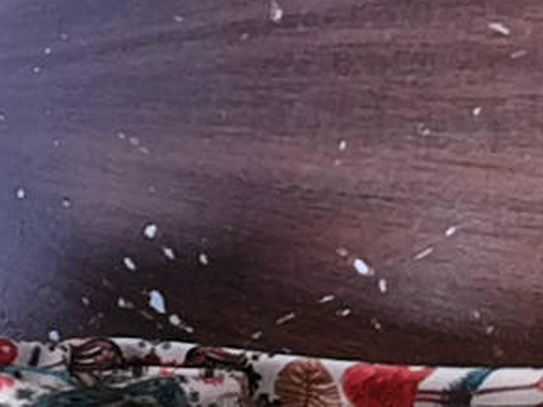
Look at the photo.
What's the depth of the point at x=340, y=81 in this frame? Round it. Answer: 11 centimetres
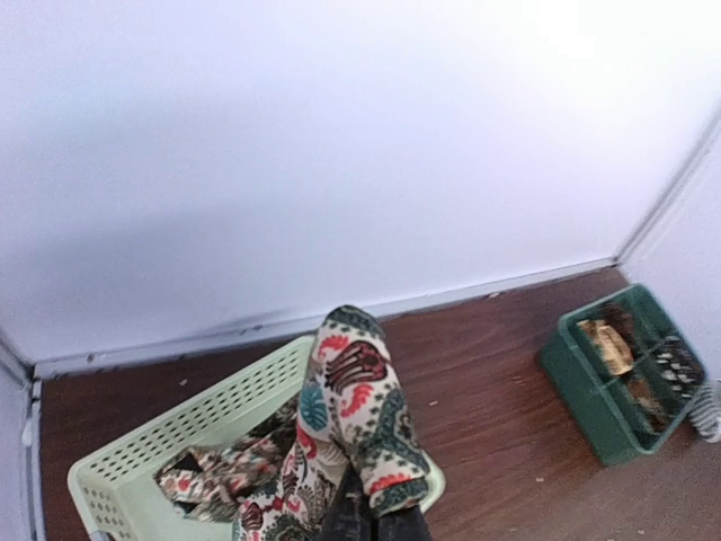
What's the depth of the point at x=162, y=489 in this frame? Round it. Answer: 31 centimetres
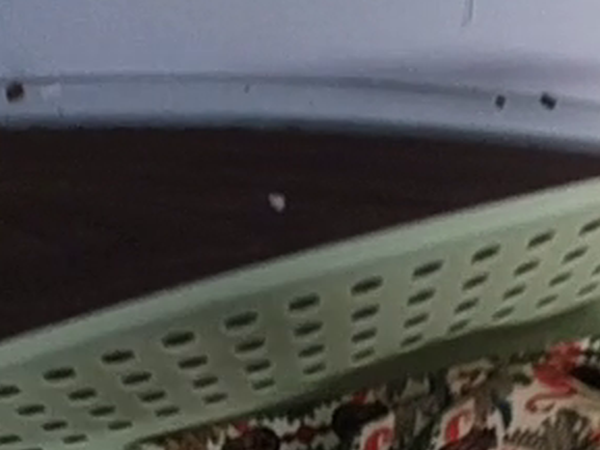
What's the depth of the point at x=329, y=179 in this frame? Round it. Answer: 26 centimetres
